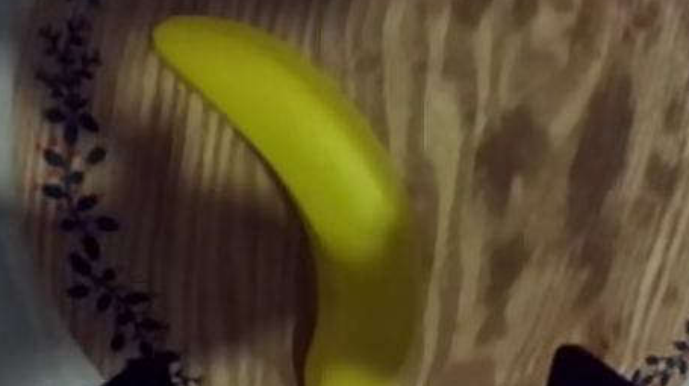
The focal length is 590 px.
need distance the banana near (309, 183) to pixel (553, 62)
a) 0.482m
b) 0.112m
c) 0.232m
b
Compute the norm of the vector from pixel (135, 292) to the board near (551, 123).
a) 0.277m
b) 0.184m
b
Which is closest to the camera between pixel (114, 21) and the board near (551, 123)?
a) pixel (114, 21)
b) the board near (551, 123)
a
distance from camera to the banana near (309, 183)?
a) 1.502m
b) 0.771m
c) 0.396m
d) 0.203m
d
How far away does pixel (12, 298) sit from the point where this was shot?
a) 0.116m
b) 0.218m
b
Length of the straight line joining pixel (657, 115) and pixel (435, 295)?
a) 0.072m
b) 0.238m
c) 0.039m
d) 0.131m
d
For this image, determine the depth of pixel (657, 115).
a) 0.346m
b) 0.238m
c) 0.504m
b
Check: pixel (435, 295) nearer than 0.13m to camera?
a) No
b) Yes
a
